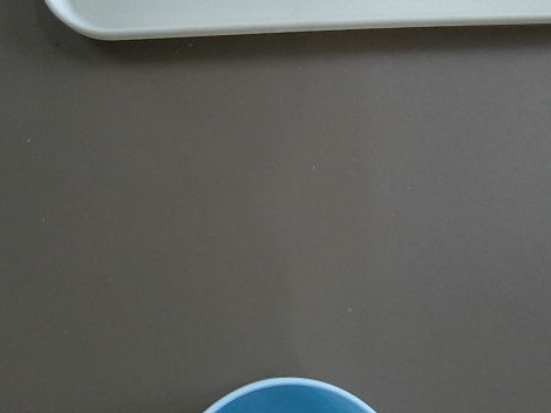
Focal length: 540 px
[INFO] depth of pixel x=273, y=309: 24.8 cm
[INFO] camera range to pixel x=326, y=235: 25.6 cm
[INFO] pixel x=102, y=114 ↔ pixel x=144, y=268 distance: 7.8 cm
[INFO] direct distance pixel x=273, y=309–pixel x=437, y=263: 8.0 cm
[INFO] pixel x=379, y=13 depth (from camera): 27.6 cm
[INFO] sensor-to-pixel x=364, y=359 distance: 24.5 cm
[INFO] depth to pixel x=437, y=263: 25.5 cm
